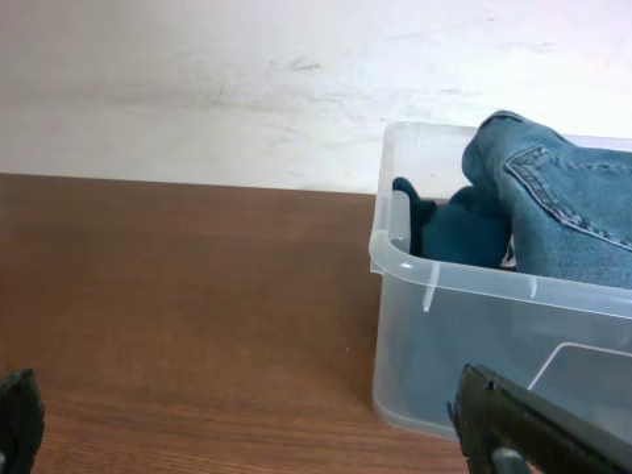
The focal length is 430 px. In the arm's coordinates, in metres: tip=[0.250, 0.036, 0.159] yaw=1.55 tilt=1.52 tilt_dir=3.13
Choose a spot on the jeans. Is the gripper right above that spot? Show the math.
Jeans: pixel (581, 198)
Spot straight below the gripper: below the picture
Gap right in the picture ~ 0.208 m
Gap up in the picture ~ 0.182 m
Picture right, in the arm's axes = (cos(yaw), sin(yaw)) = (cos(1.55), sin(1.55)) = (0.021, 1.000)
Picture up, in the arm's axes = (-sin(yaw), cos(yaw)) = (-1.000, 0.021)
Move = gap right * picture right + gap up * picture up = 0.208 * (0.021, 1.000) + 0.182 * (-1.000, 0.021) = (-0.178, 0.212) m
New position = tip + move = (0.250, 0.036) + (-0.178, 0.212) = (0.072, 0.248) m
Length of the move = sqrt((-0.178)**2 + 0.212**2) = 0.277 m
Lined up (within 0.02 m)? 0.277 >= 0.02, so no
